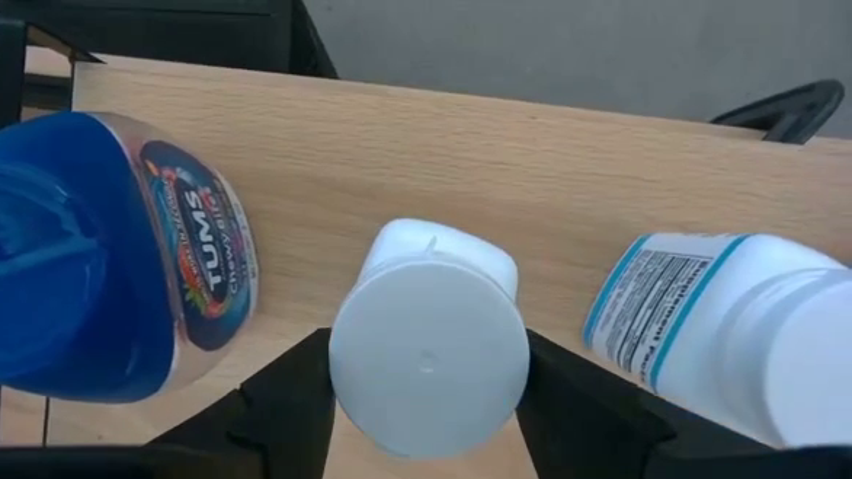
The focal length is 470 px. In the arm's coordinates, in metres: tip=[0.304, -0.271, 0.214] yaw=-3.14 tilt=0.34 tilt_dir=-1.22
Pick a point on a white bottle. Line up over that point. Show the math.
White bottle: pixel (428, 357)
Spot straight below the gripper: (428, 345)
Error right in the picture ≈ 0.001 m
Error up in the picture ≈ 0.001 m
Picture right, in the arm's axes = (cos(yaw), sin(yaw)) = (cos(-3.14), sin(-3.14)) = (-1.000, -0.002)
Picture up, in the arm's axes = (-sin(yaw), cos(yaw)) = (0.002, -1.000)
Move = error right · picture right + error up · picture up = 0.001 · (-1.000, -0.002) + 0.001 · (0.002, -1.000) = (-0.001, -0.001) m
Target = tip + move = (0.304, -0.271) + (-0.001, -0.001) = (0.303, -0.272) m
Distance to move = √((-0.001)² + (-0.001)²) = 0.001 m
Lined up already (within 0.02 m)? 0.001 < 0.02, so yes
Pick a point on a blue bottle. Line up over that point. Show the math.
Blue bottle: pixel (53, 262)
Spot straight below the gripper: (428, 345)
Error right in the picture ≈ -0.073 m
Error up in the picture ≈ 0.019 m
Picture right, in the arm's axes = (cos(yaw), sin(yaw)) = (cos(-3.14), sin(-3.14)) = (-1.000, -0.002)
Picture up, in the arm's axes = (-sin(yaw), cos(yaw)) = (0.002, -1.000)
Move = error right · picture right + error up · picture up = -0.073 · (-1.000, -0.002) + 0.019 · (0.002, -1.000) = (0.073, -0.019) m
Target = tip + move = (0.304, -0.271) + (0.073, -0.019) = (0.377, -0.290) m
Distance to move = √(0.073² + (-0.019)²) = 0.075 m
Lined up already (within 0.02 m)? 0.075 ≥ 0.02, so no
